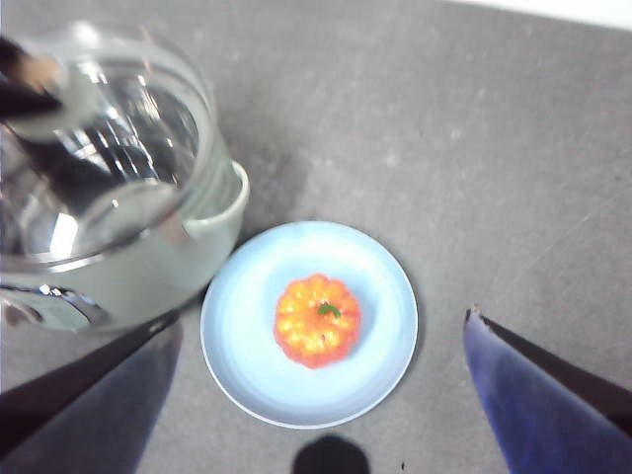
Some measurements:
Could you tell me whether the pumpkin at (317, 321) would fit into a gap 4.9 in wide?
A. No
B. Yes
B
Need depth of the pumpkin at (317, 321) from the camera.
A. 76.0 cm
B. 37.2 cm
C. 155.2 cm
B
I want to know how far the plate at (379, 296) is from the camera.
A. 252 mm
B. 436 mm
B
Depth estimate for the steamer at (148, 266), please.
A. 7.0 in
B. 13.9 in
B
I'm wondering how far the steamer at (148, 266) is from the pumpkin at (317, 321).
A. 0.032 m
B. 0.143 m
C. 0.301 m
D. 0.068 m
B
